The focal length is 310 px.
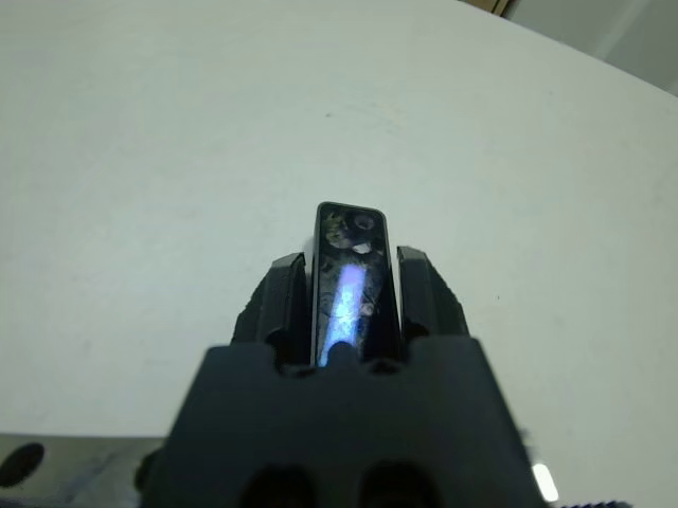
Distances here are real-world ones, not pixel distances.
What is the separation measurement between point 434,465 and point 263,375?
0.033 metres

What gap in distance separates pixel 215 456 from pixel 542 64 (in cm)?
35.8

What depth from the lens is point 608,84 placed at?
28.4 centimetres

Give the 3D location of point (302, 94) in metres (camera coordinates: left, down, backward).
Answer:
(0.028, -0.103, -0.182)

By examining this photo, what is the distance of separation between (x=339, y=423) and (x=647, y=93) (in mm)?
436

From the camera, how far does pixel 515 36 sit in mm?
284

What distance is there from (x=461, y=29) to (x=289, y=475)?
340 millimetres

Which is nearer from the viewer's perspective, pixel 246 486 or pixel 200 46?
pixel 246 486

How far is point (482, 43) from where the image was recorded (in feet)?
0.859

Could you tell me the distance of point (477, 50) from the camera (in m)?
0.253

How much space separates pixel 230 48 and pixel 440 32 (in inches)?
6.74

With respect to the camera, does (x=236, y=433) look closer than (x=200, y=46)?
Yes

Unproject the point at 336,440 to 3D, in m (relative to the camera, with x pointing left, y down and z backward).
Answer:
(0.002, 0.026, -0.049)

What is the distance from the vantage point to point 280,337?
0.078 m

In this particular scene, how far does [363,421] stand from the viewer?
0.167 feet

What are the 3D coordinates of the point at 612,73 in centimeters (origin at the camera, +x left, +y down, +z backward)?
(-25.8, -19.5, -30.0)

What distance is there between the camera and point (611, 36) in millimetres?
1759

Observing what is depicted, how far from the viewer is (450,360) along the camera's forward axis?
61 millimetres

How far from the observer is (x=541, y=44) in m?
0.289

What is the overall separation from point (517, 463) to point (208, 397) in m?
0.051
